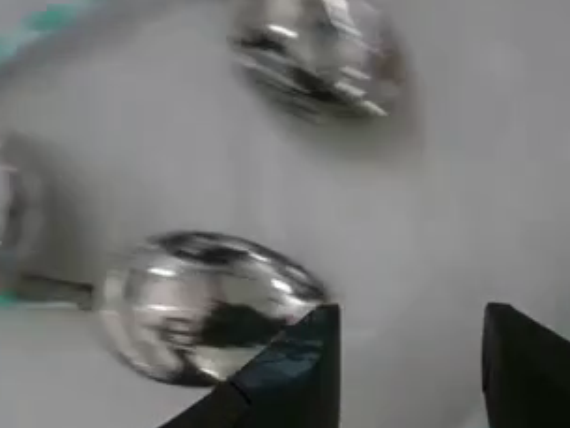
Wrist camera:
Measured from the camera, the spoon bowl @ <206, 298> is 15.6 centimeters away.
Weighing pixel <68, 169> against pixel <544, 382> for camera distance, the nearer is pixel <544, 382>.
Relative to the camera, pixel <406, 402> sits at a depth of 14.3 centimeters.
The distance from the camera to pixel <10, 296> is 16.5 centimeters.
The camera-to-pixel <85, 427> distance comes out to 15.5 centimeters.
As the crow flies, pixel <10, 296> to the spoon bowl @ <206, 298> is 5.3 centimeters.
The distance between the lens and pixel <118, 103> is 17.8 centimeters.
